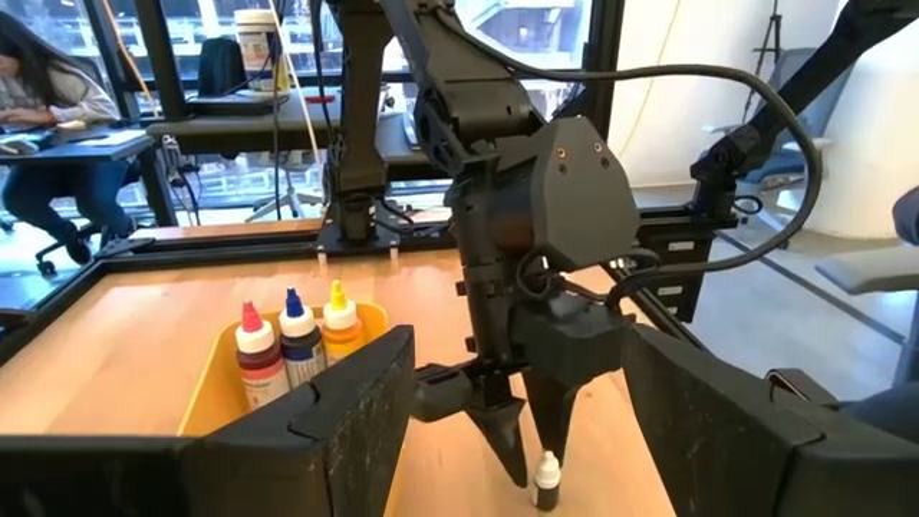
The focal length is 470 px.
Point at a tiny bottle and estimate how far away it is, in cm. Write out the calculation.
Pixel: (260, 359)
Endpoints: (237, 359), (278, 348)
Apparent size = √((278 - 237)² + (359 - 348)²) = 42 px
Physical size ≈ 3.1 cm
Depth = focal length × physical size / apparent size = 470 × 3.1 / 42 = 34.7 cm
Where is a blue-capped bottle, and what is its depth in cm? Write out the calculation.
Pixel: (302, 335)
Endpoints: (281, 339), (320, 332)
Apparent size = √((320 - 281)² + (339 - 332)²) = 40 px
Physical size ≈ 3.2 cm
Depth = focal length × physical size / apparent size = 470 × 3.2 / 40 = 37.6 cm
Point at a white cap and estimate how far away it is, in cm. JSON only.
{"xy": [547, 478], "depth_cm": 32.4}
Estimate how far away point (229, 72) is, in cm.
248.8
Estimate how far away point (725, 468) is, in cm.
6.4
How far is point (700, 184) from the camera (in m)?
0.815
